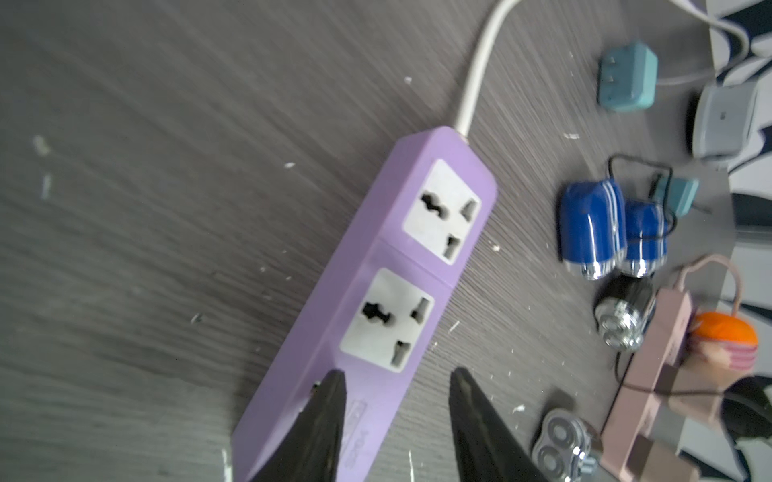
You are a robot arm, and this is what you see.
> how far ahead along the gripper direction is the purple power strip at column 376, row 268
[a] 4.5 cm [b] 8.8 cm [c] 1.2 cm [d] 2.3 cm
d
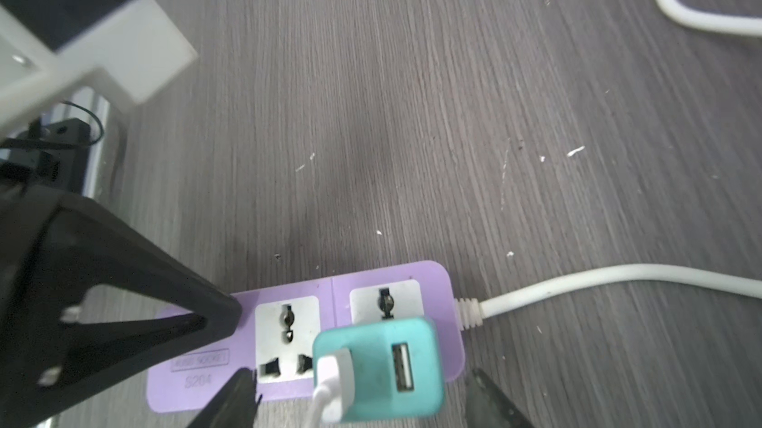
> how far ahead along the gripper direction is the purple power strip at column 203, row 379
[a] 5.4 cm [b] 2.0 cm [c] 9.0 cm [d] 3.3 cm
d
